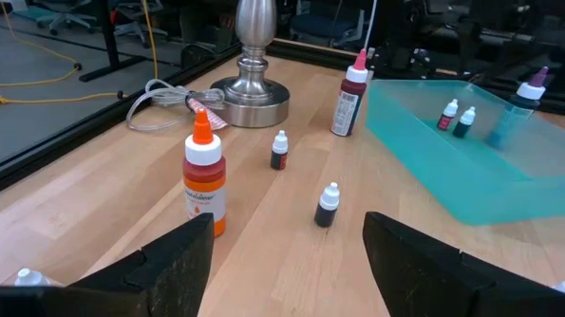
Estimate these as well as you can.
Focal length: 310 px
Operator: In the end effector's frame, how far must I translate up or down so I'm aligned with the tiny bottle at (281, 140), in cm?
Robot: Move the gripper 3.0cm down.
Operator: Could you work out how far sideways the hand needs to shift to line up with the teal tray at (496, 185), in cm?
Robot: Around 20.8cm to the right.
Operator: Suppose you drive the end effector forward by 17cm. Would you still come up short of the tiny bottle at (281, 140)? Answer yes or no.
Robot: yes
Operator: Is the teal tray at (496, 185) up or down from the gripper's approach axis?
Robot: It's down in the gripper's frame.
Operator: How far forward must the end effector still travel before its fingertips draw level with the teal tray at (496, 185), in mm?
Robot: Around 170mm forward.
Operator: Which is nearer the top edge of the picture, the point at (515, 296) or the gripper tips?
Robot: The gripper tips are nearer the top of the picture than the point at (515, 296).
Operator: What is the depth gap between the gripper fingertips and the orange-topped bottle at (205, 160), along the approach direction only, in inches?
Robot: 5.0in ahead.
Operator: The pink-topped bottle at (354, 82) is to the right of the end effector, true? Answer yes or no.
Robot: yes
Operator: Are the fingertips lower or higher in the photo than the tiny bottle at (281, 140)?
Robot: In the photo, the fingertips appear lower than the tiny bottle at (281, 140).
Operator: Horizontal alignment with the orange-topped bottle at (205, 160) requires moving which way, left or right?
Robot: Left, as far as I can tell.
